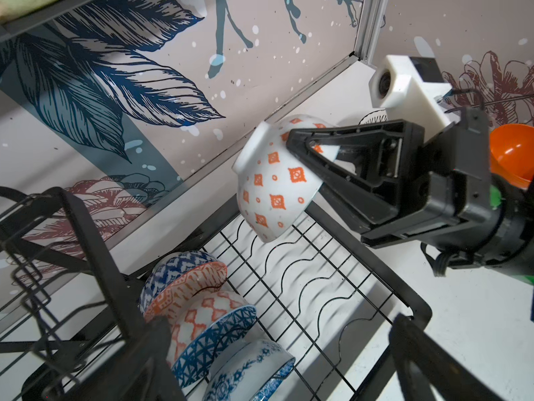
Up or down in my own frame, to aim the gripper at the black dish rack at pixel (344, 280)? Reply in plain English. Move down.
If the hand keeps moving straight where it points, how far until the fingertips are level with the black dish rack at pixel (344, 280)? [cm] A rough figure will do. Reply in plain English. That'd be 19cm.
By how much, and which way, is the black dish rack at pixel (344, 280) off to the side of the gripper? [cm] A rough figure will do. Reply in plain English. It comes to 11cm to the right.
